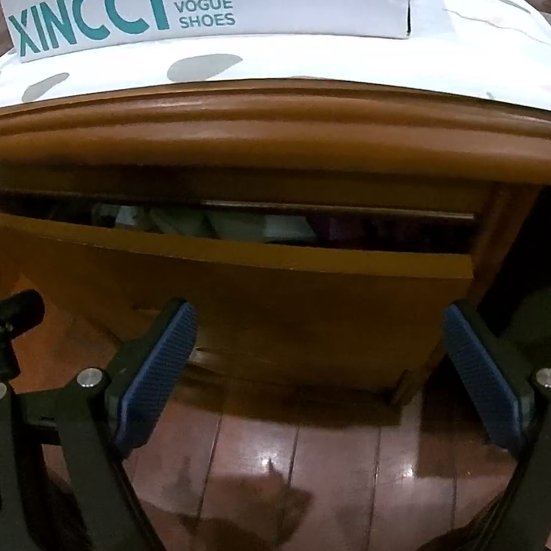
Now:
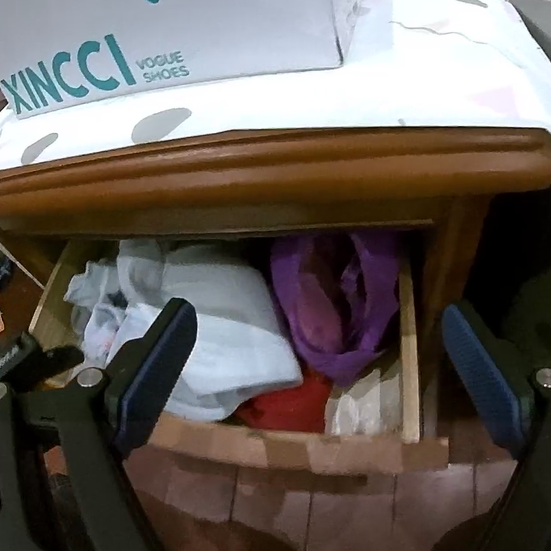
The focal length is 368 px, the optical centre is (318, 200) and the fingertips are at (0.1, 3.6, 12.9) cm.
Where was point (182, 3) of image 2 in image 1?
out of view
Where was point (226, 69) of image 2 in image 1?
[279, 24]
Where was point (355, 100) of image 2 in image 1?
[432, 70]
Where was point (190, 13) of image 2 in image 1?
out of view
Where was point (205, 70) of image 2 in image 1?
[255, 22]
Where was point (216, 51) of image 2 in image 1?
[273, 1]
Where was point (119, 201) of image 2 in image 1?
[139, 150]
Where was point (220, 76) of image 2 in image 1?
[270, 30]
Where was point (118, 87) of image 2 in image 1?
[146, 31]
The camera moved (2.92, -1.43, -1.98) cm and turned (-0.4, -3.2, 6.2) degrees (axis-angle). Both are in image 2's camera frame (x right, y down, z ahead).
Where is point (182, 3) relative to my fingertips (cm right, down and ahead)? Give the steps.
In image 1: out of view, so can't triangulate
Depth by eye ≈ 15.0 cm
Right of the camera ≈ -6.6 cm
Down from the camera ≈ -9.5 cm
Offset = (right, down, depth) - fingertips = (-6.6, -9.5, 15.0) - (0.1, 3.6, 12.9) = (-6.7, -13.1, 2.1) cm
Between the fingers? no
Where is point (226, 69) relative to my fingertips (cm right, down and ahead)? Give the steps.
In image 1: (279, 24)
Lens distortion: significant, but it mostly cancels in the depth
Without the rotation = (279, 24) rotated by (0.4, 3.2, -6.2) degrees = (281, 26)
Parallax in x = 281 - 226 = 55 px
Pixels from centre = 281 - 318 = -37 px
Depth = (focal length · move right - pixels from centre · move ahead) / parallax = (368 · 2.92 - (-37) · (-1.98)) / 55 = (1074.56 - 73.26) / 55 = 1001.3 / 55 = 18.2 cm
Right of the camera ≈ -4.9 cm
Down from the camera ≈ -6.9 cm
Offset = (right, down, depth) - fingertips = (-4.9, -6.9, 18.2) - (0.1, 3.6, 12.9) = (-5.0, -10.5, 5.3) cm
Between the fingers? no
